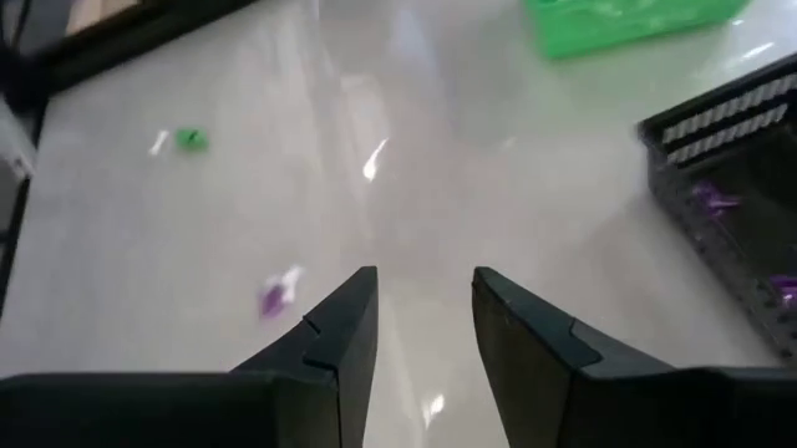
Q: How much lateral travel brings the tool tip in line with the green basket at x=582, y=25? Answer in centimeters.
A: Right 11.3 cm
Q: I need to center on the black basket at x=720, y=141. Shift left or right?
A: Right
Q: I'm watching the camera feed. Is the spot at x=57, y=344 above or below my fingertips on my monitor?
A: Below
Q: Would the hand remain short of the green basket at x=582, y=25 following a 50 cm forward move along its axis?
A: No
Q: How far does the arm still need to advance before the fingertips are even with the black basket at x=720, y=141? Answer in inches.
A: 5.2 in
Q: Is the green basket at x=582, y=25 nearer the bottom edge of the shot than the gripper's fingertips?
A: No
